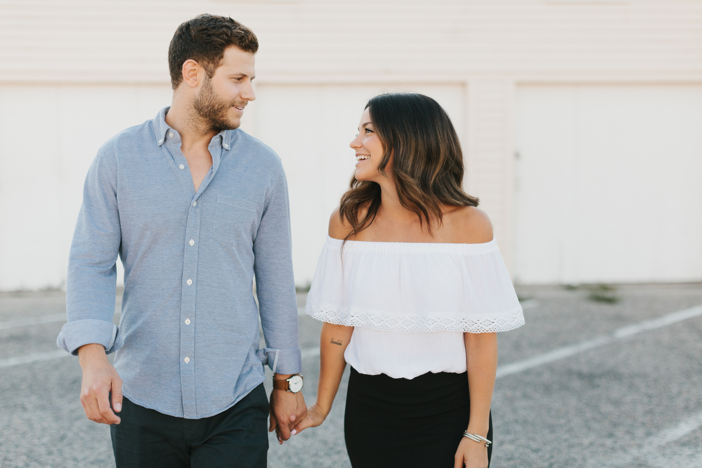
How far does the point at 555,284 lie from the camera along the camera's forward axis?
736 cm

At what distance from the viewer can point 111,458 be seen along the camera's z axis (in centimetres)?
300

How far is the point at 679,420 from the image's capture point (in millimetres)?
3404

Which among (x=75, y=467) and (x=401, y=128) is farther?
(x=75, y=467)

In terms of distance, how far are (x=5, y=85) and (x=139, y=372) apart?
656 centimetres

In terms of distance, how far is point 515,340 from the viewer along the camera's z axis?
5062mm

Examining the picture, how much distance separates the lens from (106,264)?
1.69 metres

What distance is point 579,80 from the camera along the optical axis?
706 centimetres

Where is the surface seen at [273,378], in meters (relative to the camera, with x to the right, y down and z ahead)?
(-0.28, 0.53, 2.00)

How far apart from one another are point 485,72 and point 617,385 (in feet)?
14.4

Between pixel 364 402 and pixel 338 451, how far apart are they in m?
1.46

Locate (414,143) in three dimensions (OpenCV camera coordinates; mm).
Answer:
(213, -303, 1825)

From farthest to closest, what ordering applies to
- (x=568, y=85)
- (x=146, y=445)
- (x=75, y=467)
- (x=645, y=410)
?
(x=568, y=85) > (x=645, y=410) > (x=75, y=467) > (x=146, y=445)

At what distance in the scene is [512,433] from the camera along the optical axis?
328 centimetres

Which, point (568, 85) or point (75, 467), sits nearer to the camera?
point (75, 467)

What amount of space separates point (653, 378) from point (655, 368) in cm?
25

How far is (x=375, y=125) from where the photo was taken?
1.85 metres

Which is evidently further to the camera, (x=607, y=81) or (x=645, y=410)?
(x=607, y=81)

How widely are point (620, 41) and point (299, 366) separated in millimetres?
6932

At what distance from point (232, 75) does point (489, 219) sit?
3.23ft

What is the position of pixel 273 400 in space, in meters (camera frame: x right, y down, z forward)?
(-0.28, 0.60, 1.96)

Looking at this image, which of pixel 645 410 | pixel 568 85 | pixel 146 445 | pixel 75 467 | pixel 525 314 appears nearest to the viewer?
pixel 146 445

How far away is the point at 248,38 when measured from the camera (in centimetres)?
183
